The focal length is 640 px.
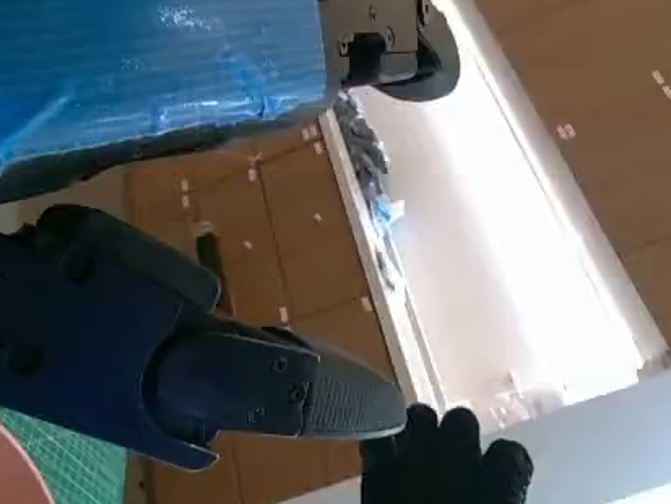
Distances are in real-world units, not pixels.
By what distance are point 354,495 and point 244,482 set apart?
2.783 ft

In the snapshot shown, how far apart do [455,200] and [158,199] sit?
1.092 m

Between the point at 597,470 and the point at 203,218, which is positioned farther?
the point at 203,218

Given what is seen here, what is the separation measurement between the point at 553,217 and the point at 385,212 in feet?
1.931

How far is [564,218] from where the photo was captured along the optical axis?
205.4 cm

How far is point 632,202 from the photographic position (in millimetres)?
1754

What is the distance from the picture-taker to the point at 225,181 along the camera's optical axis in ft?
7.463

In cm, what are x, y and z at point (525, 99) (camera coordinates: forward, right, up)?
(207.7, 62.6, 50.1)

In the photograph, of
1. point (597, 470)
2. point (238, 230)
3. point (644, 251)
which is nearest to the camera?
point (597, 470)

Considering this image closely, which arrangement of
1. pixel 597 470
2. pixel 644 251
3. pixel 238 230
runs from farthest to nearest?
1. pixel 238 230
2. pixel 644 251
3. pixel 597 470

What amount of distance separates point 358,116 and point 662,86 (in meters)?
1.156

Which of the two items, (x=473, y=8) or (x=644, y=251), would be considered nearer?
(x=644, y=251)

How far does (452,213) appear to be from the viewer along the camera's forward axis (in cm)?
233.5

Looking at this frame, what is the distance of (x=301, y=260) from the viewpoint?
2033 mm

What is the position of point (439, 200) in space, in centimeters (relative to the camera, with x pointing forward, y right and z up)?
(237.7, 38.8, 19.2)

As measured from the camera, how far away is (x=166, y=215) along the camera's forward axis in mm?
2275

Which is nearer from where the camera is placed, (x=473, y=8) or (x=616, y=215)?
(x=616, y=215)

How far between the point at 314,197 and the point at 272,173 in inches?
7.97

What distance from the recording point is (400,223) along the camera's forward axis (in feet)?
7.789

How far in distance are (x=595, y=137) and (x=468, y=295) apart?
651 millimetres

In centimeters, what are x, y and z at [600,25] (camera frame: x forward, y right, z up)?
(208.5, 88.3, 75.6)

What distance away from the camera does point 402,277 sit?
225.0cm

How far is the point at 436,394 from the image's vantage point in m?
2.015
